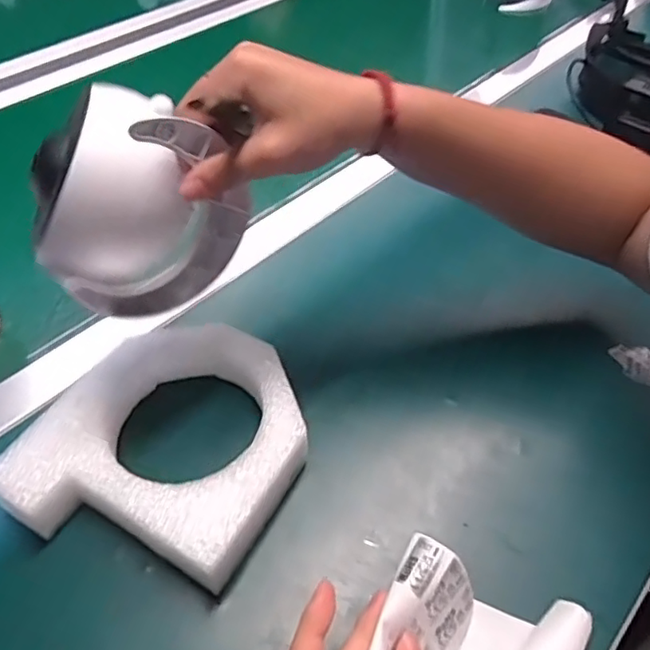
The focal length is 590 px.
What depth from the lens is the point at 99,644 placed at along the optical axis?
0.323 metres

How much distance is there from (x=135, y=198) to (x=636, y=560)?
13.64 inches

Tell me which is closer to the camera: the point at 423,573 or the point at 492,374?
the point at 423,573

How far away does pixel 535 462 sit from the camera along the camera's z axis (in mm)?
392

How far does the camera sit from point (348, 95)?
12.13 inches

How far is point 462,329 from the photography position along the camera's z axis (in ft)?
1.534

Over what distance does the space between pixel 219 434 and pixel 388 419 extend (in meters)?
0.116

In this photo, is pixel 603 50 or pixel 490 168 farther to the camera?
pixel 603 50

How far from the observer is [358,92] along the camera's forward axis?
31.1 cm

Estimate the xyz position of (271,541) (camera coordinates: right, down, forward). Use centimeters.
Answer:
(-3.2, 12.6, 35.5)

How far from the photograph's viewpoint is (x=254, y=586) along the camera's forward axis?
13.45 inches

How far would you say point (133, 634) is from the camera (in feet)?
1.074

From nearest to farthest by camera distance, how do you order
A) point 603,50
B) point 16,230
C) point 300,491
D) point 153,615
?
point 153,615 → point 300,491 → point 603,50 → point 16,230

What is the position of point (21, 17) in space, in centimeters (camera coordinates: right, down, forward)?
(-66.0, -66.6, 119.6)

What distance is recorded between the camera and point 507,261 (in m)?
0.480

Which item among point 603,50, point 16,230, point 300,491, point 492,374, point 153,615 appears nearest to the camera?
point 153,615

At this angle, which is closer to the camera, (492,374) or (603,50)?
(492,374)

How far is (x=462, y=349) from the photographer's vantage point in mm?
457

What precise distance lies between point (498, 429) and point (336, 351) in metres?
0.129

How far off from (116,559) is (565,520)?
26.6 centimetres

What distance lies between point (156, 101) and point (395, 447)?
0.886 feet

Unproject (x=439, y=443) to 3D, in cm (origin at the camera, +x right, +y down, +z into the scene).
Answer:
(7.6, 7.7, 40.0)

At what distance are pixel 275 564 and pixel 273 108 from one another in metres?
0.254
